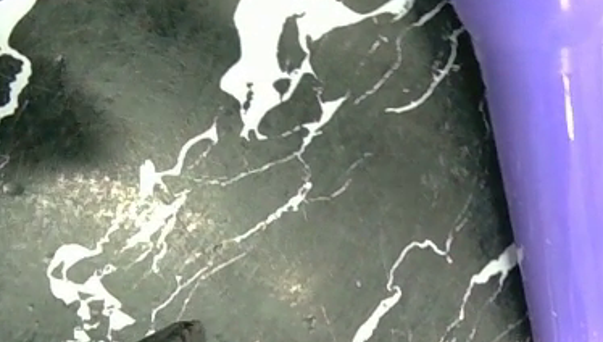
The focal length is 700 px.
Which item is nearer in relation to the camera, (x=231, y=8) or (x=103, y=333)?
(x=231, y=8)

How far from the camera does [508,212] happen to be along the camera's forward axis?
0.731 feet

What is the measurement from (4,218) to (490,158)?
143 millimetres

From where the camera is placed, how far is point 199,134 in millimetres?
187

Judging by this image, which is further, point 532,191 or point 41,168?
point 532,191

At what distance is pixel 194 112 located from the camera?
18.4 cm

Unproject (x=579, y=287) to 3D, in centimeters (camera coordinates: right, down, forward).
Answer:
(9.5, 3.9, 22.5)

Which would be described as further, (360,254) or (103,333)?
(360,254)

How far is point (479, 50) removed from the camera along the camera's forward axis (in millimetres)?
179

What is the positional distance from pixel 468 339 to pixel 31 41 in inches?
7.26

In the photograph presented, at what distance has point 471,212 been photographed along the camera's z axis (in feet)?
0.77

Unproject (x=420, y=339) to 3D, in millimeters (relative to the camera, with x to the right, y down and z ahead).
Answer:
(44, 63, 254)

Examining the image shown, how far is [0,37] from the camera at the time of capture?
0.528 feet

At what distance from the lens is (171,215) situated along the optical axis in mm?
193

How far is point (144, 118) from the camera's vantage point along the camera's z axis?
0.589 ft

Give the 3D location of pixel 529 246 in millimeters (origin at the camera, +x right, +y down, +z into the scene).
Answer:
(75, 24, 219)

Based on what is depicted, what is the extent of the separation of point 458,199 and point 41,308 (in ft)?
0.42

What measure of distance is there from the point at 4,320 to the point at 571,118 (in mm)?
156

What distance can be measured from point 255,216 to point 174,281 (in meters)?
0.03

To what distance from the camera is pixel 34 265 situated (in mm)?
184

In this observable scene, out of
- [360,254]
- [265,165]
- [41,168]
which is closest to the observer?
[41,168]

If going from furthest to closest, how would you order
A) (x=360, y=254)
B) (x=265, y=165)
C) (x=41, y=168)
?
(x=360, y=254)
(x=265, y=165)
(x=41, y=168)

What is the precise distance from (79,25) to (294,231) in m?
0.08
